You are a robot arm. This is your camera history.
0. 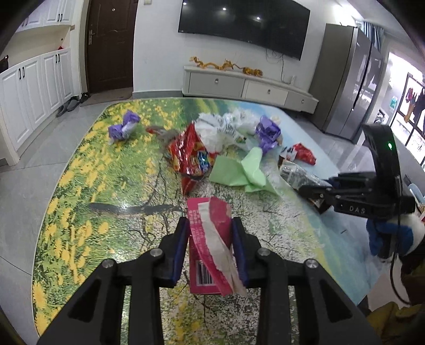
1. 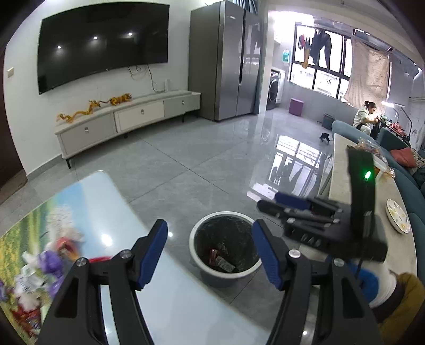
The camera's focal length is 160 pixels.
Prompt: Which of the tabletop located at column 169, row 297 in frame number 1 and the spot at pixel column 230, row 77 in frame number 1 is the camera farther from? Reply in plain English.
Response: The spot at pixel column 230, row 77 in frame number 1, I'd say.

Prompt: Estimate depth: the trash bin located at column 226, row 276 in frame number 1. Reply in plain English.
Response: Looks like 0.386 m.

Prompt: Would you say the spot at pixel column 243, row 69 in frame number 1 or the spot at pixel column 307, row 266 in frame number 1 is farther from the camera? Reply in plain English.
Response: The spot at pixel column 243, row 69 in frame number 1, it's more distant.

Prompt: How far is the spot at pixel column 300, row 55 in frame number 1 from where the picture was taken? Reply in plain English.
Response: Looks like 2.479 m.

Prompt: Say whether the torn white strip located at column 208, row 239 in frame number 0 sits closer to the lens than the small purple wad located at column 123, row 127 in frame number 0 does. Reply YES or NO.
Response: YES

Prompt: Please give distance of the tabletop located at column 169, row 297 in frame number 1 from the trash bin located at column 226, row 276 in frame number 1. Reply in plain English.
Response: Roughly 0.242 m.

